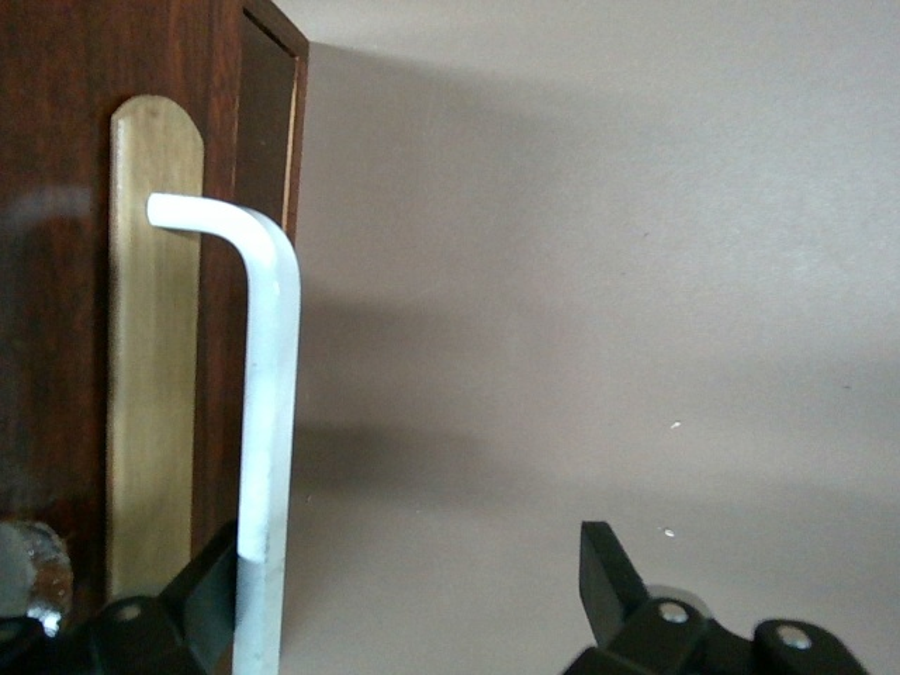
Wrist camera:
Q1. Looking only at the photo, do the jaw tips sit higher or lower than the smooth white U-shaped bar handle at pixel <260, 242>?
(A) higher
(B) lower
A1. B

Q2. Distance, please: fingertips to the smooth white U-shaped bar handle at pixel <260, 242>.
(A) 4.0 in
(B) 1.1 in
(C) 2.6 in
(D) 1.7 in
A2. A

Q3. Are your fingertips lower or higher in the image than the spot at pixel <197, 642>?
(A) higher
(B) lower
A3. A

